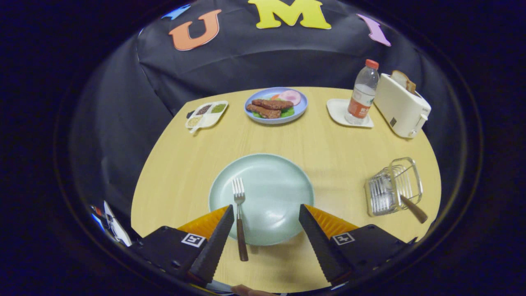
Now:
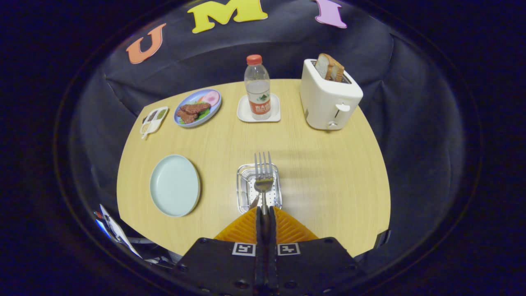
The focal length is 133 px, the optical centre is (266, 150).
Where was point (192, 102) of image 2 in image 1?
[267, 98]
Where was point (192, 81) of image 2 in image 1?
[252, 80]
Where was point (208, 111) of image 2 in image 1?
[291, 109]
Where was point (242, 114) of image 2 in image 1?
[336, 117]
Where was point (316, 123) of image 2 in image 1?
[401, 132]
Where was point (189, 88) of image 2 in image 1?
[246, 87]
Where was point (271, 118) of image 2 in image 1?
[365, 123]
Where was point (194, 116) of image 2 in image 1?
[278, 112]
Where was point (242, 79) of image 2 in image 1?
[309, 85]
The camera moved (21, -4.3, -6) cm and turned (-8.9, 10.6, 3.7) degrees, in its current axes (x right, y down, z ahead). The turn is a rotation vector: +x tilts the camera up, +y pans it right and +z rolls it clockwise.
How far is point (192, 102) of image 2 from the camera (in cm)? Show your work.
Same point in image 1: (267, 98)
Lens distortion: too large to triangulate
Estimated depth ≈ 44.4 cm
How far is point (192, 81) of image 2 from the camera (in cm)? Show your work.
Same point in image 1: (252, 80)
Lens distortion: too large to triangulate
Estimated depth ≈ 54.0 cm
